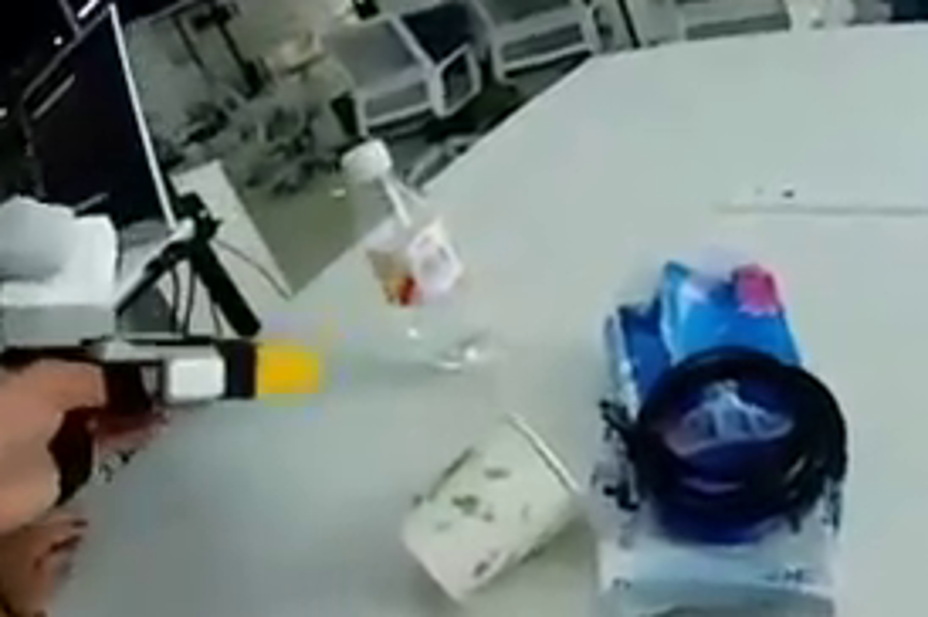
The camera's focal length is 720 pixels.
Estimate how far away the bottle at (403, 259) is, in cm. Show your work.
Actual size: about 5.8 cm
Endpoints: (372, 274), (450, 239)
Size in the image = sqrt((450 - 372)^2 + (274 - 239)^2) = 85 px
Distance from the camera = focal length * actual size / size in the image = 720 * 5.8 / 85 = 49.1 cm
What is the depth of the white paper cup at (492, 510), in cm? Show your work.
Actual size: about 8.0 cm
Endpoints: (428, 568), (554, 455)
Size in the image = sqrt((554 - 428)^2 + (568 - 455)^2) = 169 px
Distance from the camera = focal length * actual size / size in the image = 720 * 8.0 / 169 = 34.1 cm
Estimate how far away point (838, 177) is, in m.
0.548
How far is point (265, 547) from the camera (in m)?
0.450
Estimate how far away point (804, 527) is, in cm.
29.9
